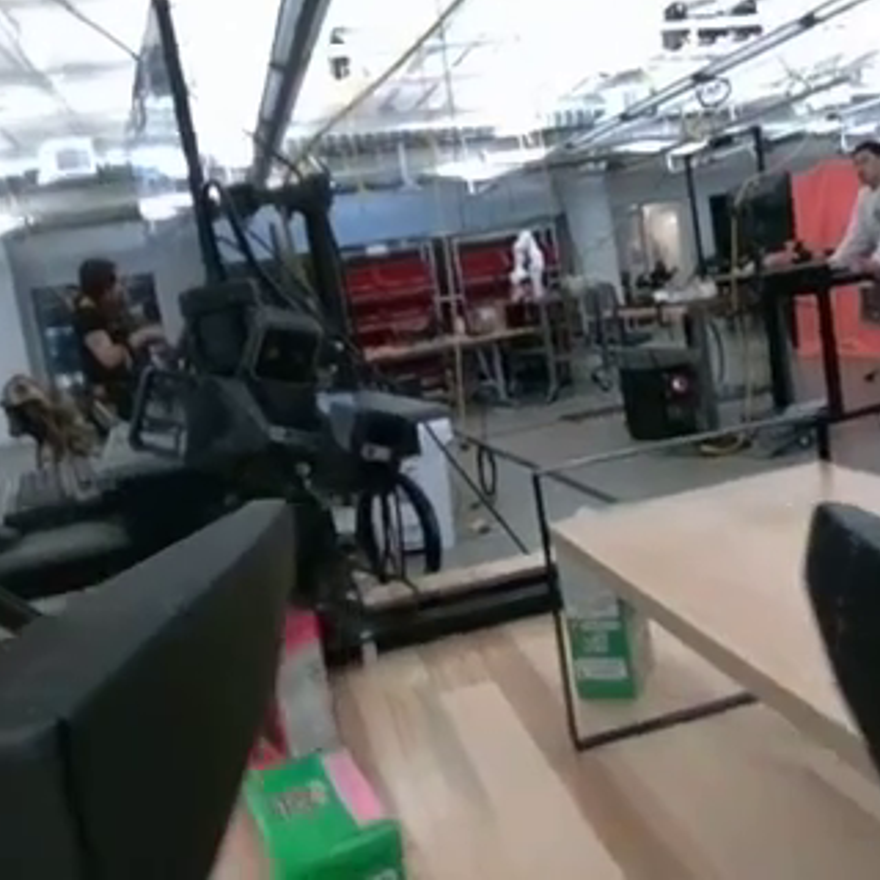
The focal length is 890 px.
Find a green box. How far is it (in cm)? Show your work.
Location: (331, 834)
Edge pixels: (258, 830), (386, 812)
Span in pixels = √((386 - 258)² + (830 - 812)²) = 129 px
Real span ≈ 4.7 cm
Distance from the camera = focal length × real span / span in pixels = 890 × 4.7 / 129 = 32.4 cm
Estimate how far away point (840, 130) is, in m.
5.448
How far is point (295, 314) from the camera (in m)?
0.635
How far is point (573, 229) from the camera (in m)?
5.439
